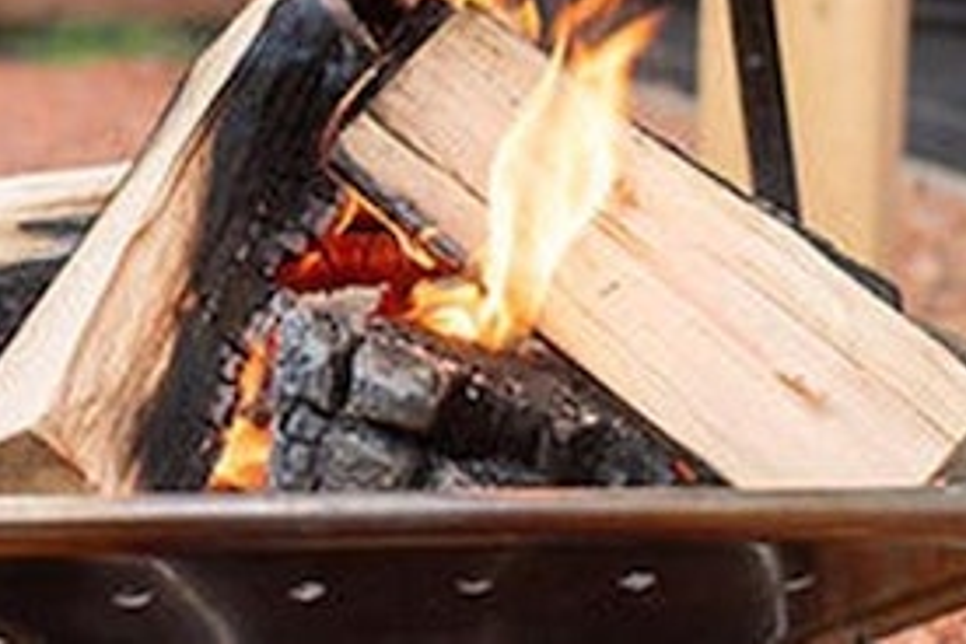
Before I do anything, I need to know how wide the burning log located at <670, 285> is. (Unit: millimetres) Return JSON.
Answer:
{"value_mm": 73}
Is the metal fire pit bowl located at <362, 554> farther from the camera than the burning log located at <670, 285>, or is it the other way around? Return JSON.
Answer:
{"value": "burning log"}
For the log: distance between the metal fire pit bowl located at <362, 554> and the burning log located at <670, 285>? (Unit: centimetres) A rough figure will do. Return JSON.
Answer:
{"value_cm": 20}
